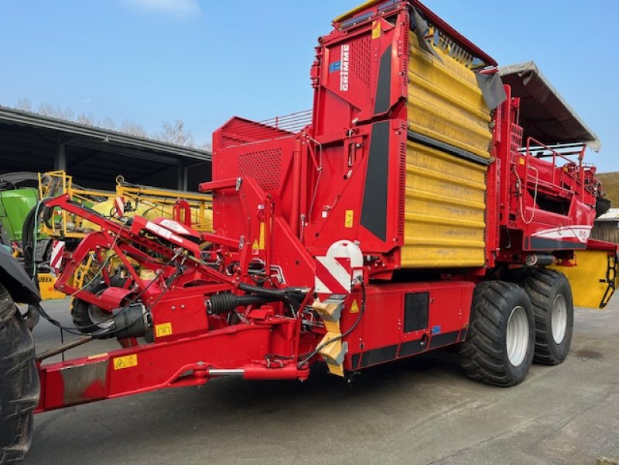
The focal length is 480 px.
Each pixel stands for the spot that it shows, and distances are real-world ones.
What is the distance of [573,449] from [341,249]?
2.31 m

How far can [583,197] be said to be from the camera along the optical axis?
738 cm

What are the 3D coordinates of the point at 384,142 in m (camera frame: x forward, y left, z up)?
(3.90, -0.61, 0.72)

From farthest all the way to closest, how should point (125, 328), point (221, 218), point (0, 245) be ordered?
point (221, 218) > point (125, 328) > point (0, 245)

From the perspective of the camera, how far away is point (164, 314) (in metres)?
3.54

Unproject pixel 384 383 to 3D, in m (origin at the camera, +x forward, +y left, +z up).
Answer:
(5.25, -0.81, -1.64)

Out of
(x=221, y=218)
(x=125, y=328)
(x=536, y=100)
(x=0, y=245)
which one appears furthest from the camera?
(x=536, y=100)

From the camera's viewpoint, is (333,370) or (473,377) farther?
(473,377)

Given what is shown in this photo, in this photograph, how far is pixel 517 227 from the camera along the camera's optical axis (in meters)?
5.41

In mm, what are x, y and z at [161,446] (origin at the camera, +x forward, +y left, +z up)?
(3518, 1080, -1554)

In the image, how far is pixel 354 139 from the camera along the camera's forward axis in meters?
4.08

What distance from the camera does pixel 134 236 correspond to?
13.2 feet

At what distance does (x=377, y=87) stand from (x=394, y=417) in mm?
2848

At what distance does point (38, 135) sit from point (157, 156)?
4.59 m

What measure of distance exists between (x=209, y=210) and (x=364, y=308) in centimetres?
392

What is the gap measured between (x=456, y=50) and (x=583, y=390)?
3.83 meters

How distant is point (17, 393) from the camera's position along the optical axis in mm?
2439

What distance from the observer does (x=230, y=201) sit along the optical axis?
5.06 metres

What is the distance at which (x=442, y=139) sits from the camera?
14.6 ft

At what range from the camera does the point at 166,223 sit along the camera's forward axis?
12.8 ft

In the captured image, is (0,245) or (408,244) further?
(408,244)

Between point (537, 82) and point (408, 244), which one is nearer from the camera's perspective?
point (408, 244)

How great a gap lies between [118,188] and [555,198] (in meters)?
6.35
